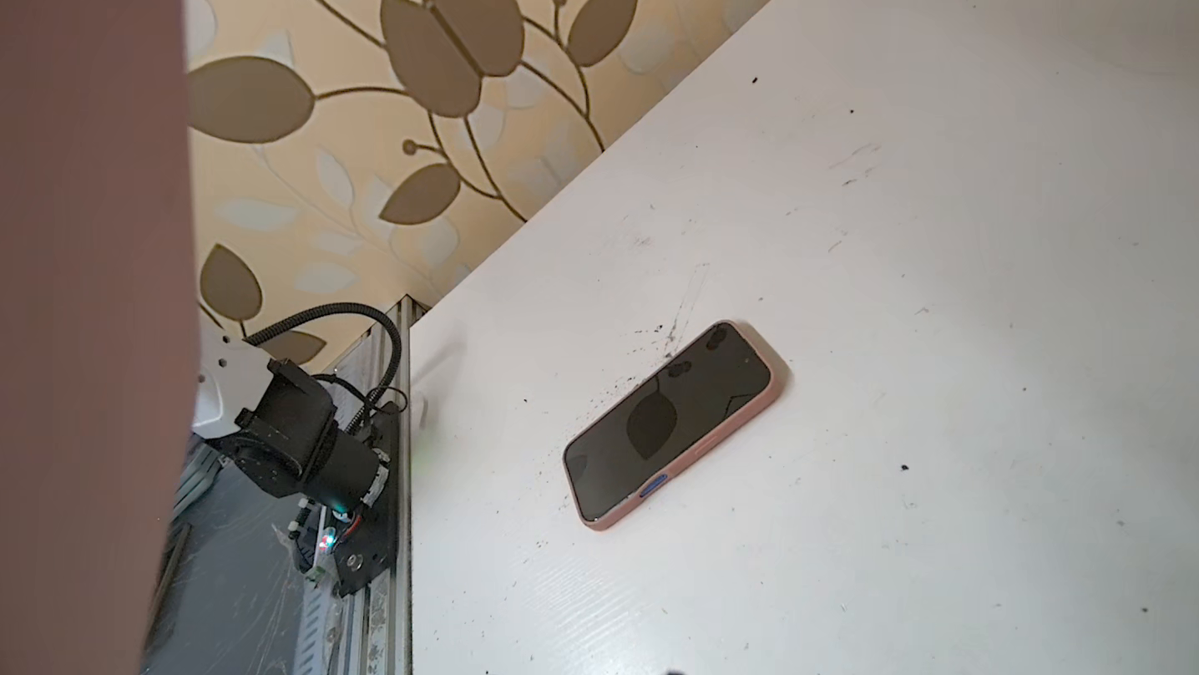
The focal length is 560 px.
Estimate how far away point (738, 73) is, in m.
0.567
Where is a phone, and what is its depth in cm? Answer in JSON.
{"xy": [720, 383], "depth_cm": 35.1}
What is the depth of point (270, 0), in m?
0.564
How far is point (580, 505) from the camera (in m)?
0.368
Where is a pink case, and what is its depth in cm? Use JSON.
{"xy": [770, 393], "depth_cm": 32.9}
